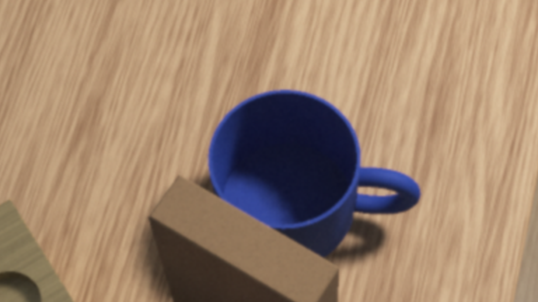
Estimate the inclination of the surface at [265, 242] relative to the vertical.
90 deg

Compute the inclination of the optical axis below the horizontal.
65 deg

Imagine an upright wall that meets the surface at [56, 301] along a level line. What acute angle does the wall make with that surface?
90 deg

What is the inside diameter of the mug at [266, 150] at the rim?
7 cm

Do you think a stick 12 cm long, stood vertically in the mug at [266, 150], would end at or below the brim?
no

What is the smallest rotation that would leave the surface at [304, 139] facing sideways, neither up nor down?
3 deg

